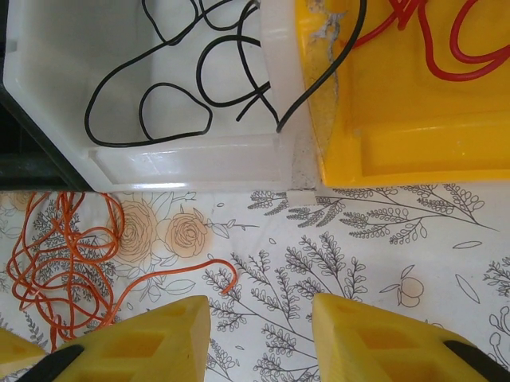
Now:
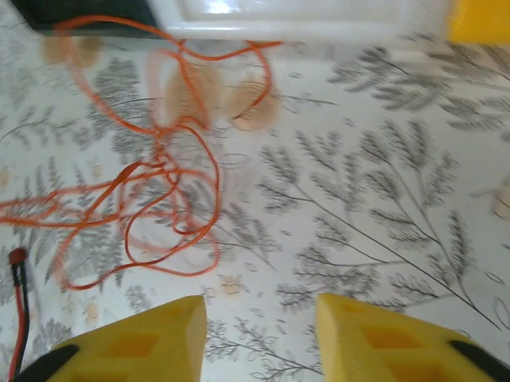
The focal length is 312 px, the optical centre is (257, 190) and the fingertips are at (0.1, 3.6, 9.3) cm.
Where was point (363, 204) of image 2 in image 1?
[299, 310]
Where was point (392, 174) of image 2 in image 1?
[316, 282]
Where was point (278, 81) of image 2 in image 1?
[206, 212]
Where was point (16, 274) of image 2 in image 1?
out of view
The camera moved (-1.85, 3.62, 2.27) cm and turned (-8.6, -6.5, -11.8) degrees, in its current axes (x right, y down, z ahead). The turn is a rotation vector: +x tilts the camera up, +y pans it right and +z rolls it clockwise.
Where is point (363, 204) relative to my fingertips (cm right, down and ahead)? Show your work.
In image 1: (299, 310)
Lens distortion: small
Corrected for the turn = (299, 310) rotated by (8.6, 6.5, 11.8) degrees = (312, 270)
Parallax in y = 270 - 204 = 66 px
Pixels from centre = 270 - 190 = 80 px
Depth = (focal length * move down - pixels from centre * move ahead) / parallax = (312 * 3.62 - 80 * 2.27) / 66 = (1129.44 - 181.6) / 66 = 947.84 / 66 = 14.4 cm
Right of the camera = (x - centre x) * depth / focal length = (363 - 257) * 14.4 / 312 = 4.9 cm
Down from the camera = (y - centre y) * depth / focal length = (204 - 190) * 14.4 / 312 = 0.6 cm
From the fingertips = (right, down, depth) - fingertips = (4.9, 0.6, 14.4) - (0.1, 3.6, 9.3) = (4.8, -3.0, 5.1) cm
If I closed now, would that point be between the fingertips? no
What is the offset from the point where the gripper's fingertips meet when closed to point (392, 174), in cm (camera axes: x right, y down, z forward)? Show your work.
In image 1: (316, 282)
Lens distortion: small
Corrected for the turn = (316, 282) rotated by (8.6, 6.5, 11.8) degrees = (335, 248)
Parallax in y = 248 - 174 = 74 px
Pixels from centre = 248 - 190 = 58 px
Depth = (focal length * move down - pixels from centre * move ahead) / parallax = (312 * 3.62 - 58 * 2.27) / 74 = (1129.44 - 131.66) / 74 = 997.78 / 74 = 13.5 cm
Right of the camera = (x - centre x) * depth / focal length = (392 - 257) * 13.5 / 312 = 5.8 cm
Down from the camera = (y - centre y) * depth / focal length = (174 - 190) * 13.5 / 312 = -0.7 cm
From the fingertips = (right, down, depth) - fingertips = (5.8, -0.7, 13.5) - (0.1, 3.6, 9.3) = (5.7, -4.3, 4.2) cm
If I closed now, would that point be between the fingertips? no
